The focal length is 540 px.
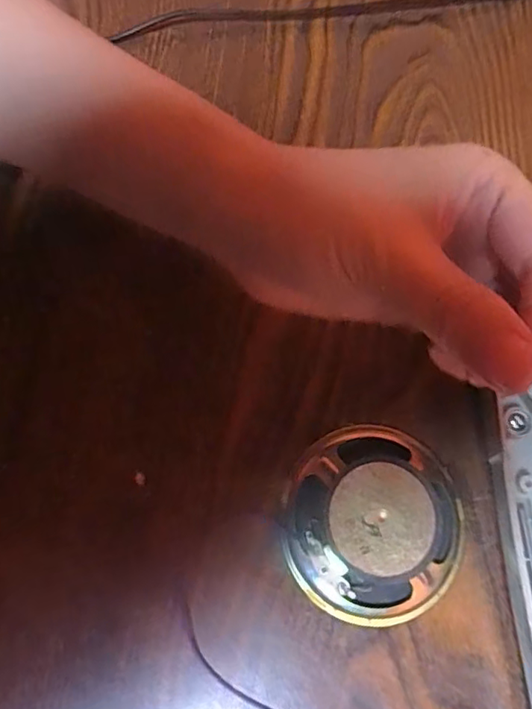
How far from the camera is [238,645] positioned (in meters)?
0.218

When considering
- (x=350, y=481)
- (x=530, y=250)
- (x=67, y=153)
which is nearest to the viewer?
(x=530, y=250)

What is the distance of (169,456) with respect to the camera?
241mm

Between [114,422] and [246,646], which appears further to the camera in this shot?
[114,422]

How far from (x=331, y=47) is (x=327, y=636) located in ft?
0.969

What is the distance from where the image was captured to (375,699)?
210 mm

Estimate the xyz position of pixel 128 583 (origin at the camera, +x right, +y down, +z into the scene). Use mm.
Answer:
(-54, 90, 228)

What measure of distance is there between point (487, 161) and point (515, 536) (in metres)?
0.134

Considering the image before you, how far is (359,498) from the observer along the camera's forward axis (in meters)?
0.207

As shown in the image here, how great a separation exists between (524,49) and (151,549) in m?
0.328

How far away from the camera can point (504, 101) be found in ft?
0.922

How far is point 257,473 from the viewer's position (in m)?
0.234

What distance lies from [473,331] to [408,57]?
243 mm

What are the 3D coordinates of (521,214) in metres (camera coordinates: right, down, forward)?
(0.066, -0.036, 0.133)

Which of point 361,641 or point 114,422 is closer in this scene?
point 361,641

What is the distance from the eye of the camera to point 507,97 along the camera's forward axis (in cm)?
28.2

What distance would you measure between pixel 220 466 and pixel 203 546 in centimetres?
3.2

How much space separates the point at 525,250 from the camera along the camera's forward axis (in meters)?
0.133

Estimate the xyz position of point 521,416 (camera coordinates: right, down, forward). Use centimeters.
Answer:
(10.3, 2.5, 21.6)

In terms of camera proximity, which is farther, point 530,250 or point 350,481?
point 350,481

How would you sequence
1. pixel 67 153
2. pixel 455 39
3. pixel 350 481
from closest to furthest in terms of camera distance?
pixel 350 481
pixel 67 153
pixel 455 39

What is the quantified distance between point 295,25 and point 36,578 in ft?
1.016

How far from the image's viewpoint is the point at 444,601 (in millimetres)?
217
